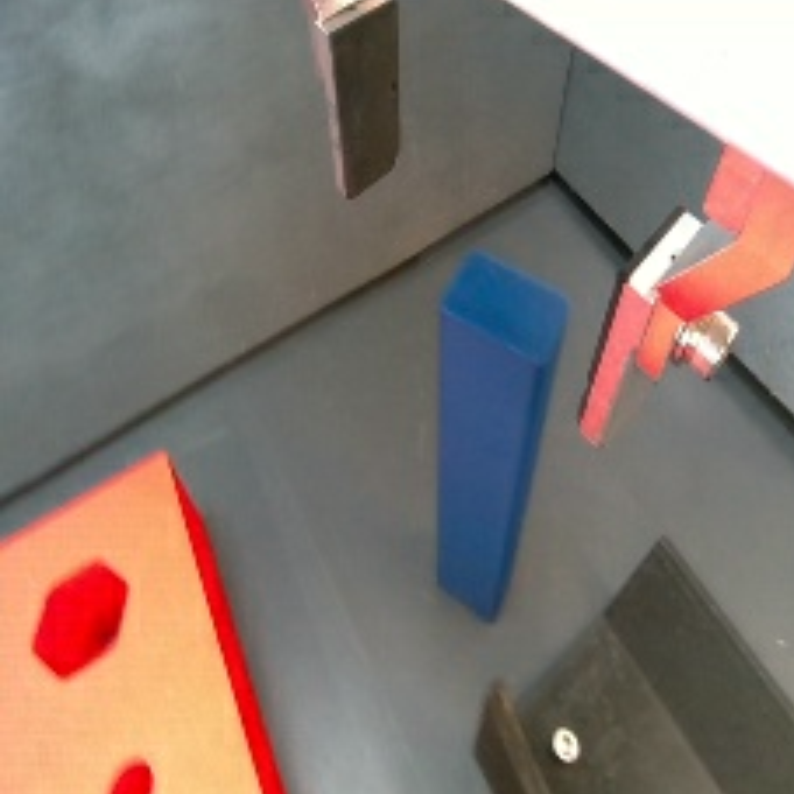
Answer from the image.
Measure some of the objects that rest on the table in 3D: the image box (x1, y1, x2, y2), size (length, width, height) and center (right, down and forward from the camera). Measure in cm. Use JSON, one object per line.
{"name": "blue rectangular block", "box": [437, 252, 567, 619], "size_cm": [3.3, 2.3, 15.0], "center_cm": [3.4, 2.6, 21.0]}

